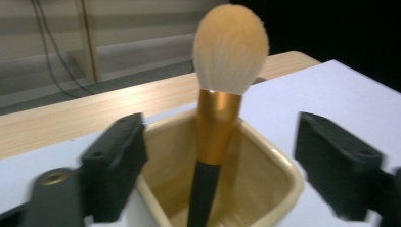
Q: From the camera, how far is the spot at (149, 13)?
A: 138.0 cm.
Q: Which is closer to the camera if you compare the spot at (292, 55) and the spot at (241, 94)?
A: The spot at (241, 94).
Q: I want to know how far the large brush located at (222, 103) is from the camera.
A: 13.0 cm.
